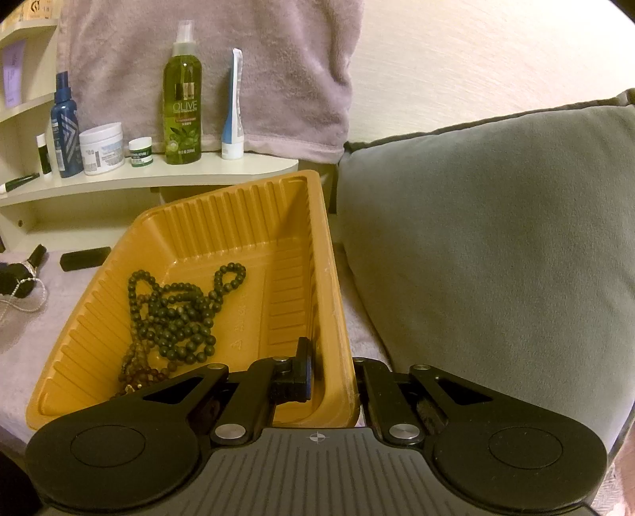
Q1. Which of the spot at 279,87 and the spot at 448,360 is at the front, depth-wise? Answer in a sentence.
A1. In the comparison between the spot at 279,87 and the spot at 448,360, the closer to the camera is the spot at 448,360.

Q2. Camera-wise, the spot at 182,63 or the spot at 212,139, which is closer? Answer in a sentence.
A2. Between the spot at 182,63 and the spot at 212,139, the one closer to the camera is the spot at 182,63.

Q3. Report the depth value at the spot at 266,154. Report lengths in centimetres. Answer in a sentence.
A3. Measured from the camera, the spot at 266,154 is 35.8 centimeters away.

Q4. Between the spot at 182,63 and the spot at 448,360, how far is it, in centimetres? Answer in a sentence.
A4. The spot at 448,360 and the spot at 182,63 sit about 38.7 centimeters from each other.

